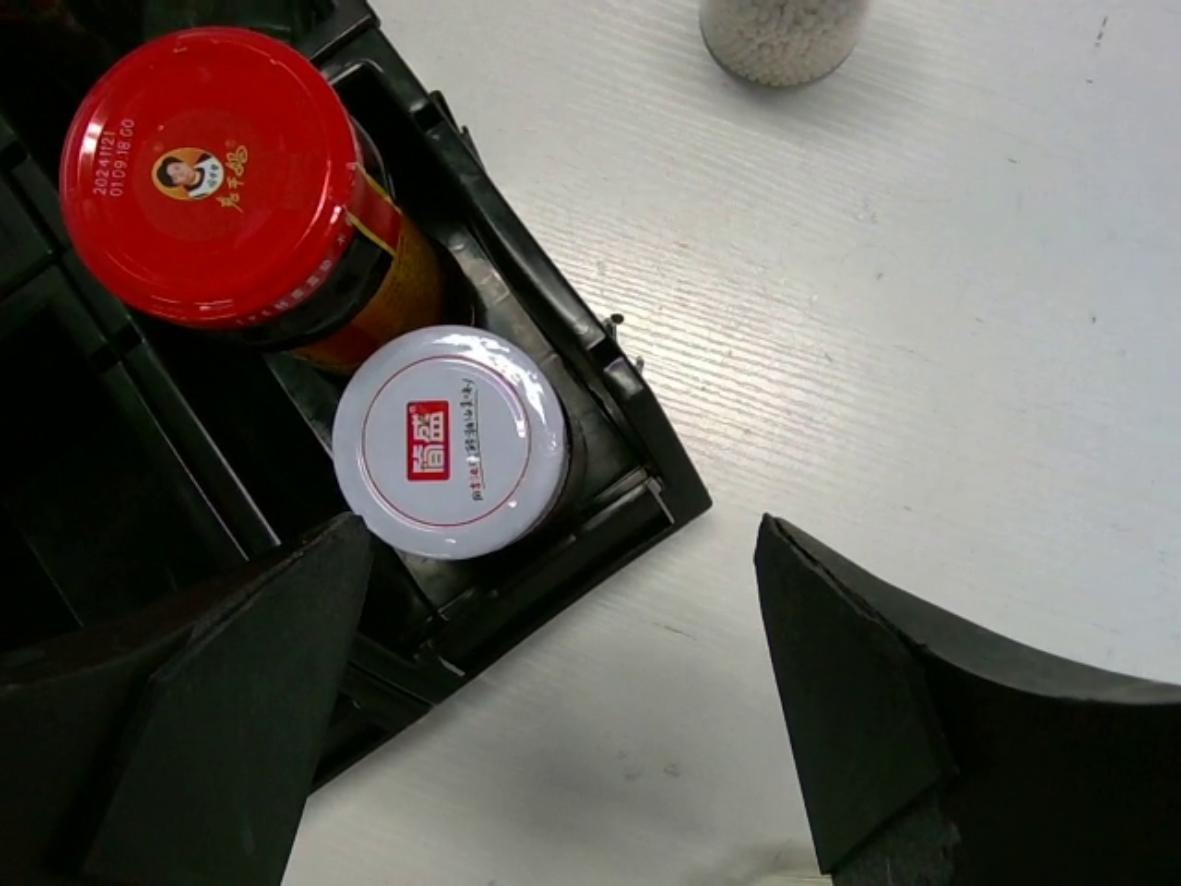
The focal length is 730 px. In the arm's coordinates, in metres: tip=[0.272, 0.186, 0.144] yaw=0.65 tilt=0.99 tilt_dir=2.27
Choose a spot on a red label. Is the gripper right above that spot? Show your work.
Red label: at (429, 416)
Where the gripper would land: (591, 533)
Offset right in the picture ≈ -0.039 m
Offset up in the picture ≈ 0.030 m
Picture right, in the arm's axes = (cos(yaw), sin(yaw)) = (cos(0.65), sin(0.65)) = (0.796, 0.605)
Picture up, in the arm's axes = (-sin(yaw), cos(yaw)) = (-0.605, 0.796)
Move = offset right × picture right + offset up × picture up = -0.039 × (0.796, 0.605) + 0.030 × (-0.605, 0.796) = (-0.049, 0.000) m
Goal = tip + move = (0.272, 0.186) + (-0.049, 0.000) = (0.223, 0.186) m
Distance to move = √((-0.049)² + 0.000²) = 0.049 m
Lined up (within 0.02 m)? 0.049 ≥ 0.02, so no
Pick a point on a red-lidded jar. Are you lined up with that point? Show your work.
Red-lidded jar: at (227, 203)
Where the gripper would land: (591, 533)
Offset right in the picture ≈ -0.072 m
Offset up in the picture ≈ 0.069 m
Picture right, in the arm's axes = (cos(yaw), sin(yaw)) = (cos(0.65), sin(0.65)) = (0.796, 0.605)
Picture up, in the arm's axes = (-sin(yaw), cos(yaw)) = (-0.605, 0.796)
Move = offset right × picture right + offset up × picture up = -0.072 × (0.796, 0.605) + 0.069 × (-0.605, 0.796) = (-0.099, 0.011) m
Goal = tip + move = (0.272, 0.186) + (-0.099, 0.011) = (0.173, 0.197) m
Distance to move = √((-0.099)² + 0.011²) = 0.100 m
Lined up (within 0.02 m)? 0.100 ≥ 0.02, so no
